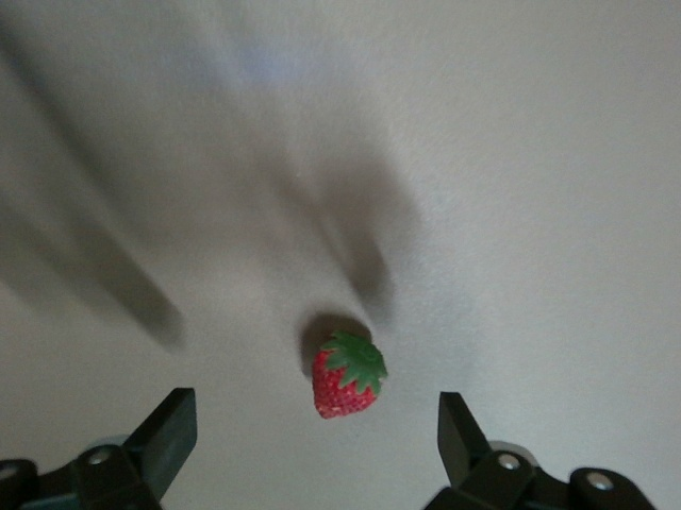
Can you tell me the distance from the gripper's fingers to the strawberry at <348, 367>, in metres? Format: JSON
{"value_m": 0.024}
